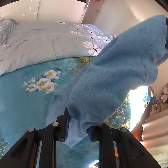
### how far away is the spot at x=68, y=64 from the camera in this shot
0.533 metres.

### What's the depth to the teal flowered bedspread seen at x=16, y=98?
0.290 metres.

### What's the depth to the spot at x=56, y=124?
0.074 metres.

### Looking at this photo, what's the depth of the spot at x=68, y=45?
0.563 metres.

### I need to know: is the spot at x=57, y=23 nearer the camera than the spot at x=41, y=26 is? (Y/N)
N.

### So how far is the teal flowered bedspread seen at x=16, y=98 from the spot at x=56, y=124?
0.379 metres.

